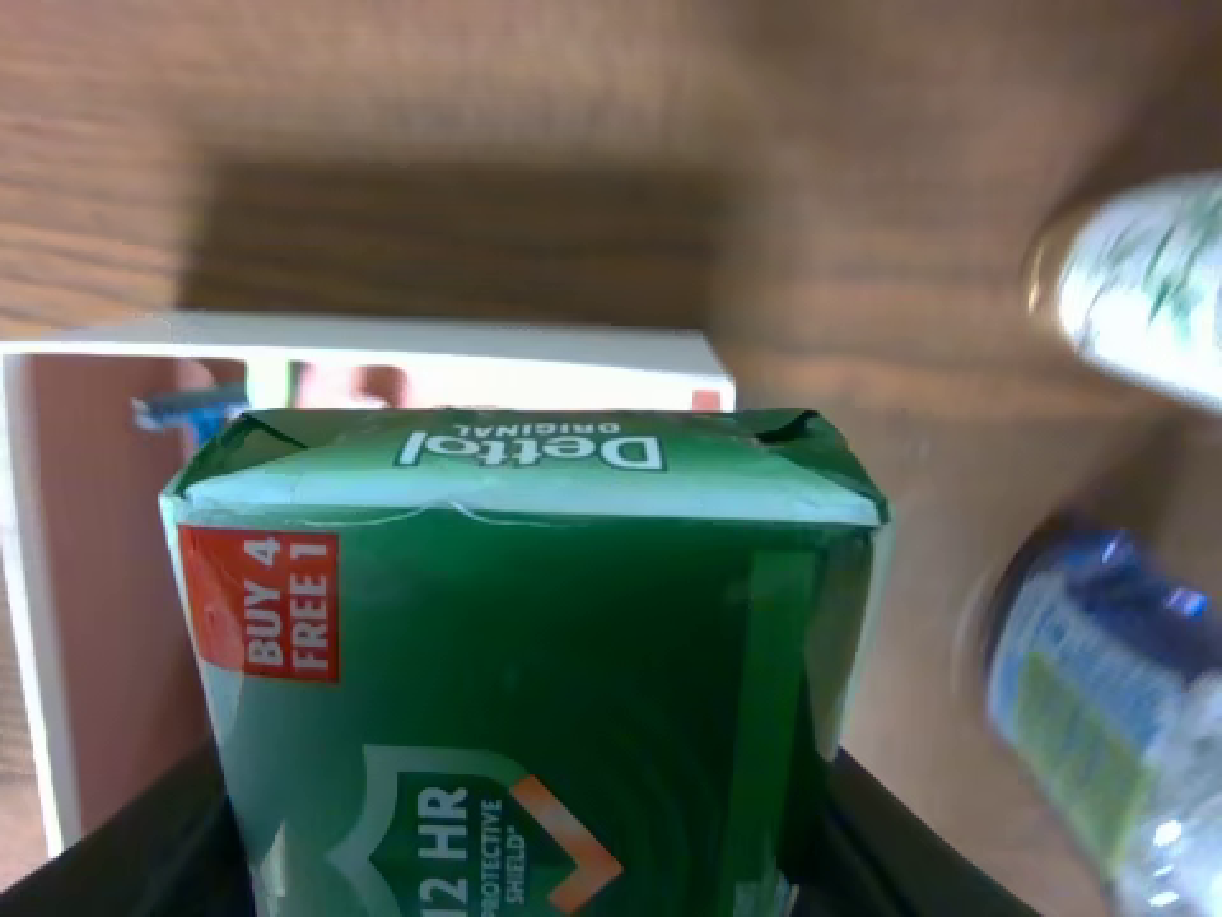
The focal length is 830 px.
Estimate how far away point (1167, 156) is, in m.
0.245
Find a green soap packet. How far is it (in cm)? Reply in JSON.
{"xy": [525, 607], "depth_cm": 6.0}
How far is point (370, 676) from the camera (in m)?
0.062
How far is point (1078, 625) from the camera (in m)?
0.239
